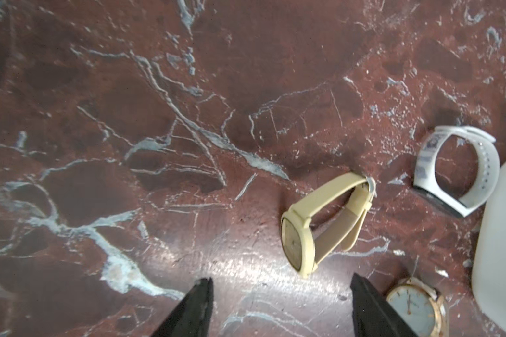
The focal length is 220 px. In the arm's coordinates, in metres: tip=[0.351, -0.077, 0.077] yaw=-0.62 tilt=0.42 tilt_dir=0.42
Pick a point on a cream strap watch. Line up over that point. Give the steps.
Cream strap watch: pixel (292, 242)
Going straight down, the gripper lands at: (262, 229)
Offset right in the picture ≈ 0.017 m
Offset up in the picture ≈ -0.001 m
Picture right, in the arm's axes = (cos(yaw), sin(yaw)) = (cos(-0.62), sin(-0.62)) = (0.814, -0.581)
Picture up, in the arm's axes = (-sin(yaw), cos(yaw)) = (0.581, 0.814)
Move = offset right × picture right + offset up × picture up = 0.017 × (0.814, -0.581) + (-0.001) × (0.581, 0.814) = (0.013, -0.011) m
Target = tip + move = (0.351, -0.077) + (0.013, -0.011) = (0.364, -0.088) m
Distance to move = √(0.013² + (-0.011)²) = 0.017 m
Lined up already (within 0.02 m)? 0.017 < 0.02, so yes
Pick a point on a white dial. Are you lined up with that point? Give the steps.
White dial: pixel (412, 313)
Going straight down, the gripper lands at: (262, 229)
Offset right in the picture ≈ 0.107 m
Offset up in the picture ≈ -0.060 m
Picture right, in the arm's axes = (cos(yaw), sin(yaw)) = (cos(-0.62), sin(-0.62)) = (0.814, -0.581)
Picture up, in the arm's axes = (-sin(yaw), cos(yaw)) = (0.581, 0.814)
Move = offset right × picture right + offset up × picture up = 0.107 × (0.814, -0.581) + (-0.060) × (0.581, 0.814) = (0.052, -0.111) m
Target = tip + move = (0.351, -0.077) + (0.052, -0.111) = (0.403, -0.188) m
Distance to move = √(0.052² + (-0.111)²) = 0.123 m
Lined up (within 0.02 m)? 0.123 ≥ 0.02, so no
